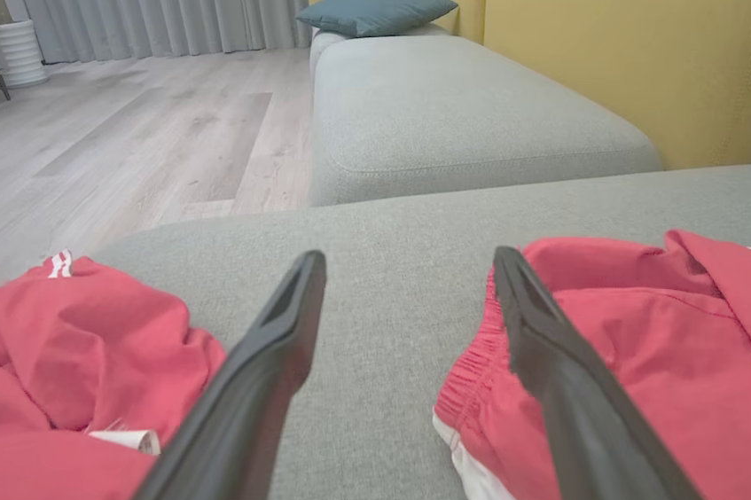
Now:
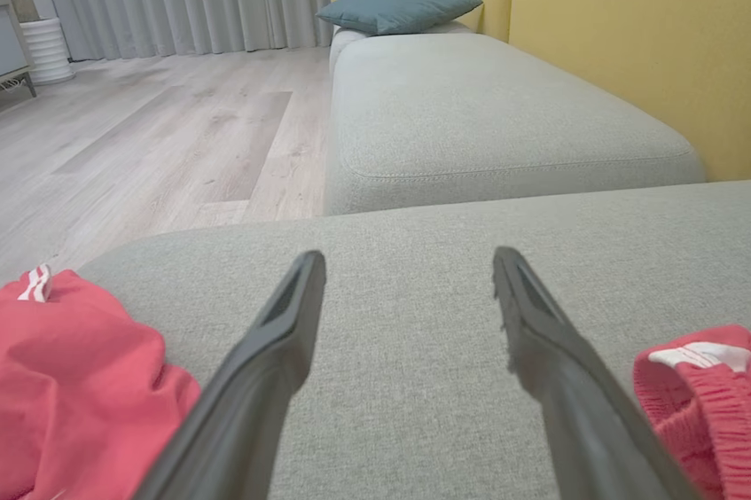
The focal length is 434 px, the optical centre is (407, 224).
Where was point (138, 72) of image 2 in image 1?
[115, 74]
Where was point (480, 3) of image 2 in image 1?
[455, 7]
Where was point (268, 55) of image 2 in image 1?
[246, 56]
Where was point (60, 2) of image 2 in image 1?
[33, 4]
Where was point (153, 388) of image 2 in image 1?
[184, 343]
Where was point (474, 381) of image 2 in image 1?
[453, 333]
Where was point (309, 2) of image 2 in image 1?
[286, 3]
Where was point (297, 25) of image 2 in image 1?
[275, 26]
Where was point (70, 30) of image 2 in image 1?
[43, 32]
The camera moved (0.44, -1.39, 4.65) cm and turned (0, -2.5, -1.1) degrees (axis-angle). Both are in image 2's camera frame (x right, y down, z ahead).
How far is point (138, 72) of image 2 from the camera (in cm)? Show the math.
In image 1: (115, 74)
Lens distortion: small
Corrected for the turn = (115, 74) rotated by (0, 2.5, 1.1) degrees = (145, 73)
Disparity in x = 145 - 138 = 7 px, too small to triangulate
Estimated depth ≈ 283.7 cm
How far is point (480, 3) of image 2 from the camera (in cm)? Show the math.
In image 1: (455, 7)
Lens distortion: small
Corrected for the turn = (455, 7) rotated by (0, 2.5, 1.1) degrees = (478, 7)
Disparity in y = 7 - 3 = 4 px, too small to triangulate
Estimated depth ≈ 166.3 cm
